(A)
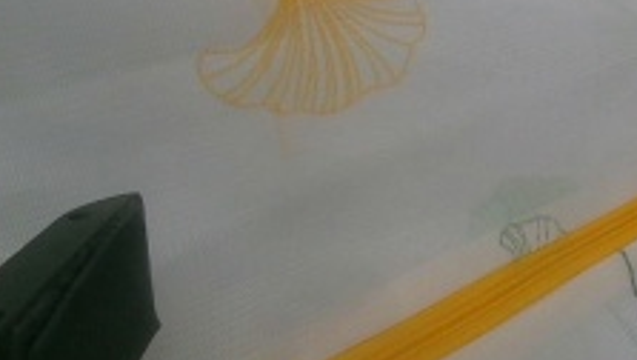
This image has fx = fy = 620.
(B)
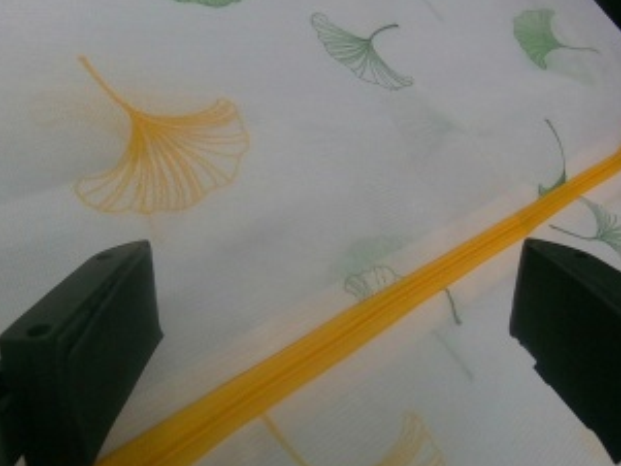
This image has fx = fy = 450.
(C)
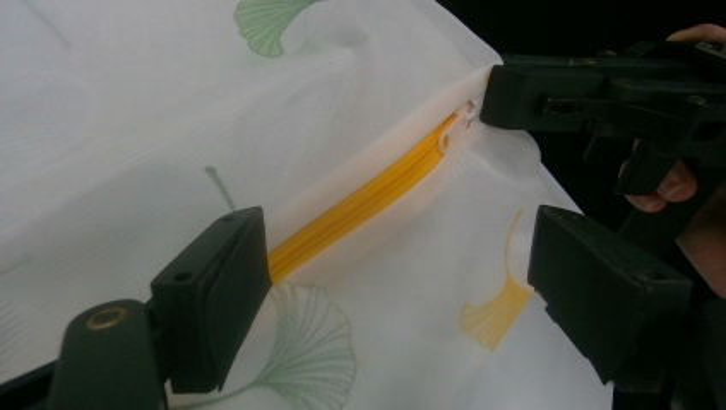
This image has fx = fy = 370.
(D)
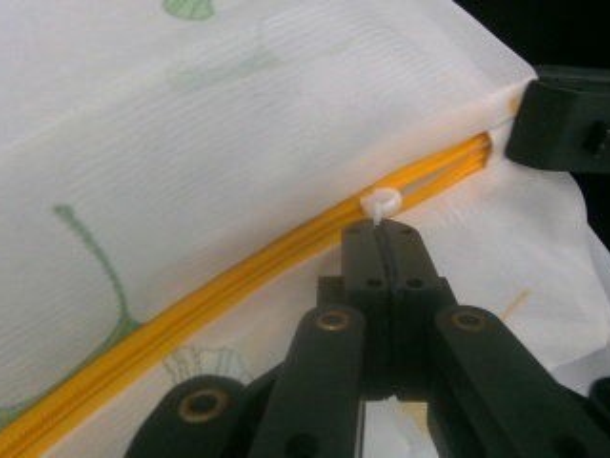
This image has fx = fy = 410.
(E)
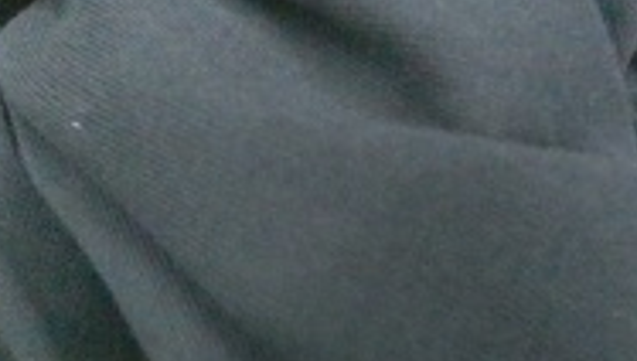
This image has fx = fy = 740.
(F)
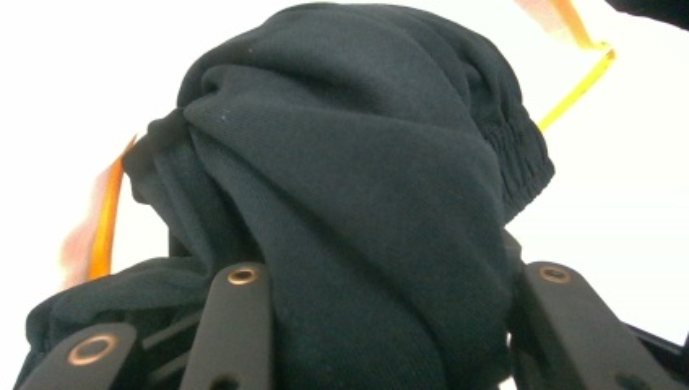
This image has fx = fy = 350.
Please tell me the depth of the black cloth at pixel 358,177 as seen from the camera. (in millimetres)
69 mm
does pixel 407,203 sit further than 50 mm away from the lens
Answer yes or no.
Yes
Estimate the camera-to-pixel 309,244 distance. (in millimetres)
69 mm
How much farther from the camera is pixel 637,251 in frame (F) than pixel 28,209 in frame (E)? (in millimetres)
140 mm
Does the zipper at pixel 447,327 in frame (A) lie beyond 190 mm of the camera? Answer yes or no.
No
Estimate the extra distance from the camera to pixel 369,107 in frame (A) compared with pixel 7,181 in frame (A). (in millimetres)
39 mm
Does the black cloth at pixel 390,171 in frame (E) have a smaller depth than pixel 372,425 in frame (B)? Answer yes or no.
Yes
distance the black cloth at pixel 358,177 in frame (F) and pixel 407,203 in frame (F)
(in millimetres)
11 mm
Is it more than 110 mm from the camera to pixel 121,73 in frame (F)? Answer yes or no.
Yes
